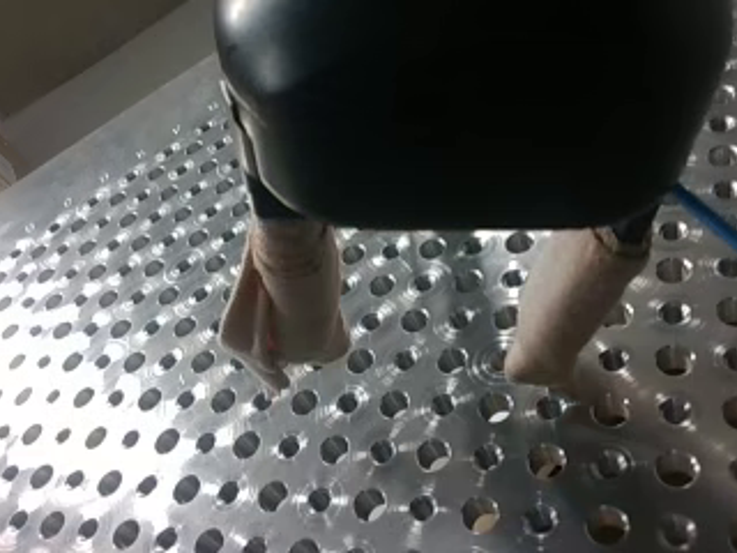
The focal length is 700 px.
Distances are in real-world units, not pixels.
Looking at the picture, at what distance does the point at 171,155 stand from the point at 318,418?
0.578 ft

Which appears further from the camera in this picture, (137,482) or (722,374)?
(137,482)

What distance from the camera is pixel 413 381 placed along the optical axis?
194 millimetres

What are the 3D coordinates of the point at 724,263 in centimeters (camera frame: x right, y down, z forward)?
(9.4, -0.3, 18.2)

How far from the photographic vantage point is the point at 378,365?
202 millimetres

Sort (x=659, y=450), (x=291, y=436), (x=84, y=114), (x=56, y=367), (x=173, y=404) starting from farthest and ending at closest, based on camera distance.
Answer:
(x=84, y=114)
(x=56, y=367)
(x=173, y=404)
(x=291, y=436)
(x=659, y=450)

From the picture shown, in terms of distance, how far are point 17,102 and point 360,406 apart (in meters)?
2.62

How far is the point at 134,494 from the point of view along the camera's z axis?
0.669 feet

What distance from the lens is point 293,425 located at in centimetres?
19.9

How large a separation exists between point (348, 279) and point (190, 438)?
70mm

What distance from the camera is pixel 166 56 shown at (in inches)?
88.94

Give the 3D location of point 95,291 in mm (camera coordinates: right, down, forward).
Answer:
(-106, 6, 277)

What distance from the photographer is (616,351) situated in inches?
6.96

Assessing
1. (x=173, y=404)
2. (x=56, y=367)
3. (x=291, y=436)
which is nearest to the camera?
(x=291, y=436)

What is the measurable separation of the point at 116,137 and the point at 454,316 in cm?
22.9

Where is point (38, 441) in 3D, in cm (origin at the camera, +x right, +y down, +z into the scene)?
(-10.9, 5.4, 23.4)

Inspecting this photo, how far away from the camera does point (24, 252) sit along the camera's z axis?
12.44 inches

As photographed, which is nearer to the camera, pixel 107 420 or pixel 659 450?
pixel 659 450

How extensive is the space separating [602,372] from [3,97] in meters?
2.66

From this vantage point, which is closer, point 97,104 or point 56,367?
point 56,367

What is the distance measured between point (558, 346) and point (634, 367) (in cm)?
3.7

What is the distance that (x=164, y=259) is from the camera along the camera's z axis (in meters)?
0.28

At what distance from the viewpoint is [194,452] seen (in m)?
0.21
